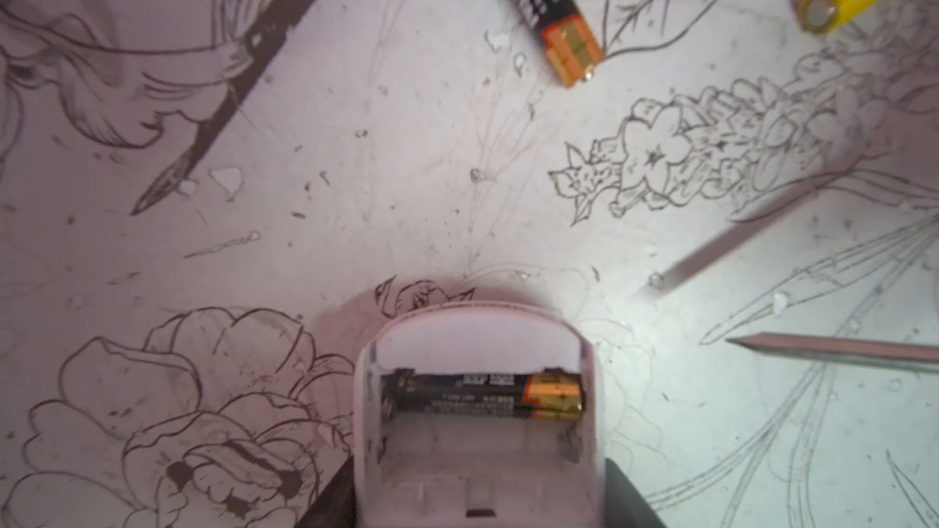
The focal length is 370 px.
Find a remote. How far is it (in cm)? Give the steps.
Location: (479, 522)
Endpoints: (353, 453), (603, 453)
Apparent size = 603 - 353 = 250 px
Physical size ≈ 5.5 cm
Depth = focal length * physical size / apparent size = 370 * 5.5 / 250 = 8.1 cm
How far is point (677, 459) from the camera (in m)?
0.110
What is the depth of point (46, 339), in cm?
9.3
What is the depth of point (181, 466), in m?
0.100
